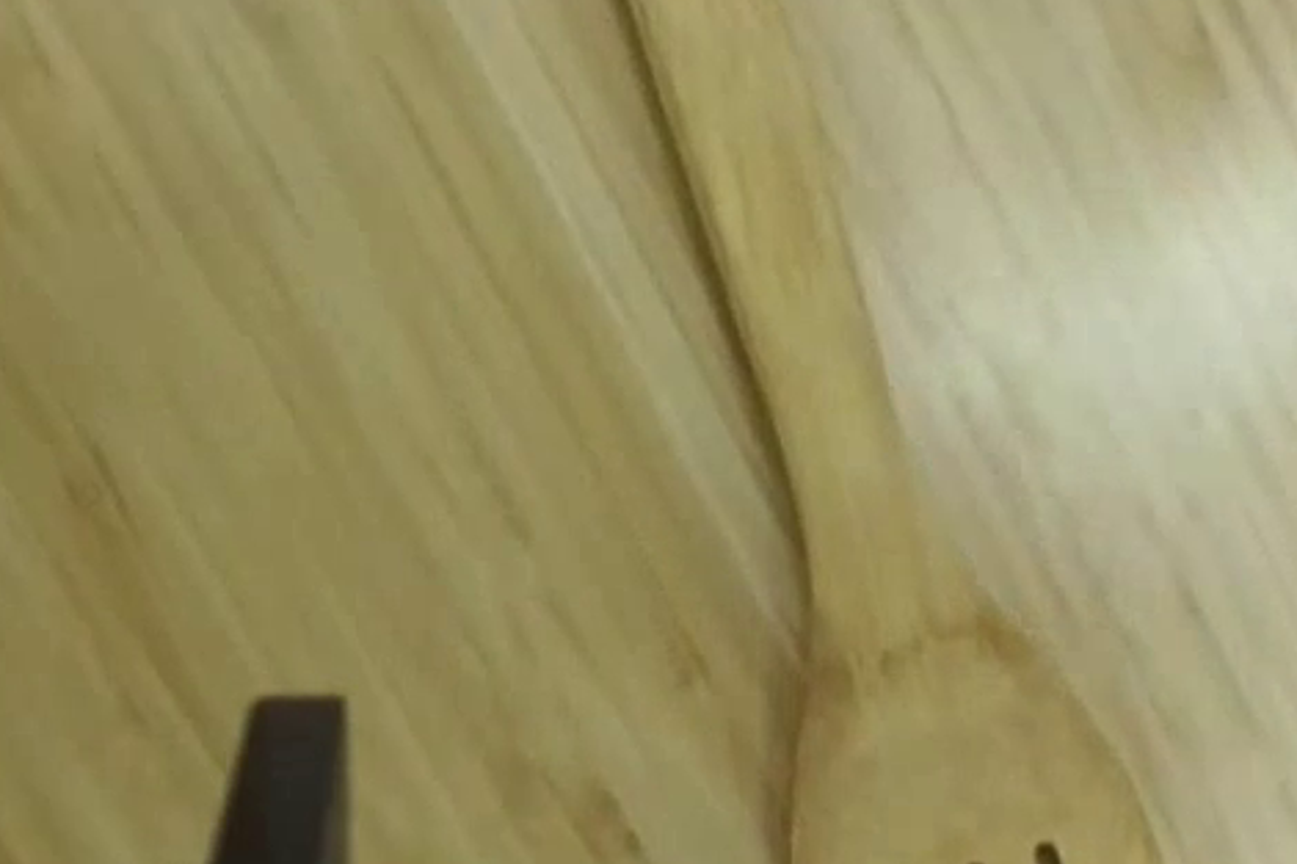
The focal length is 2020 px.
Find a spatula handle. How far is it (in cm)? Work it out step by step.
Pixel: (787, 288)
Edges: (654, 90), (796, 45)
Apparent span = √((796 − 654)² + (90 − 45)²) = 149 px
True span ≈ 2.3 cm
Distance from the camera = focal length × true span ÷ apparent span = 2020 × 2.3 ÷ 149 = 31.2 cm
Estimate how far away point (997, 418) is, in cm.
33.3
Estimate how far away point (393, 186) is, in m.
0.327
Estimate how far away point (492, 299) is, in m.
0.329
